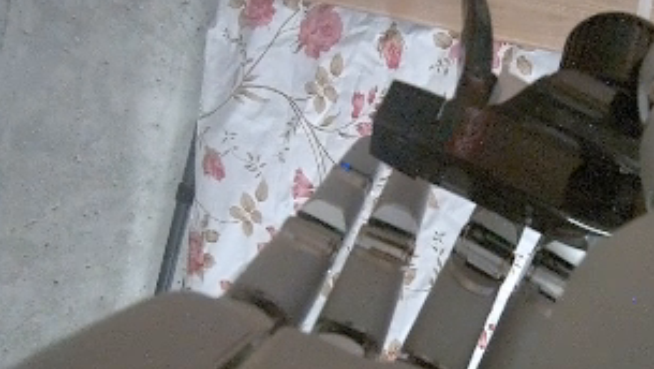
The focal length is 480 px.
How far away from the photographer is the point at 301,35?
2.196ft

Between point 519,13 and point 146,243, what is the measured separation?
0.598 m

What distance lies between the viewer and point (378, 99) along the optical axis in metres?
0.623

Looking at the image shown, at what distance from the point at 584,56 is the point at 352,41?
537mm

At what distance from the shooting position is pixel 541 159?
10.5 centimetres

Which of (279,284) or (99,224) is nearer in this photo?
(279,284)

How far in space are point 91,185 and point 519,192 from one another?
67.2 cm

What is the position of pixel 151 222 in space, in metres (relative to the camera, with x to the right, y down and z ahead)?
(-0.241, 0.056, 0.788)

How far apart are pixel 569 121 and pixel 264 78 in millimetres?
603

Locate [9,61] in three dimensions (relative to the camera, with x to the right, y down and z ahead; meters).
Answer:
(-0.296, -0.105, 0.595)

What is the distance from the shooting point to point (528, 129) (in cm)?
10.7

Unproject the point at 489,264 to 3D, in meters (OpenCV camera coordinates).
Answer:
(0.044, 0.020, 0.123)

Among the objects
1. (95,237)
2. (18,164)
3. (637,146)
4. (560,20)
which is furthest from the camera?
(95,237)

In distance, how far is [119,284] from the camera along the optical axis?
75.9cm

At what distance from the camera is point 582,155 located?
0.103 meters

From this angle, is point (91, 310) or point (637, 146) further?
point (91, 310)

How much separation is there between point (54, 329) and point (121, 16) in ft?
1.191

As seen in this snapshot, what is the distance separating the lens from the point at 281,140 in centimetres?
67.2

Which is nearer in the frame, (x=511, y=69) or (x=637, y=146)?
(x=637, y=146)

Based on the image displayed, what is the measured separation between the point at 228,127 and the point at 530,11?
0.415 meters

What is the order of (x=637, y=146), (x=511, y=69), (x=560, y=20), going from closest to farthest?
(x=637, y=146) < (x=560, y=20) < (x=511, y=69)

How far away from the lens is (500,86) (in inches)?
4.62

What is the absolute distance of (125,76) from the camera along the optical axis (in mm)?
710
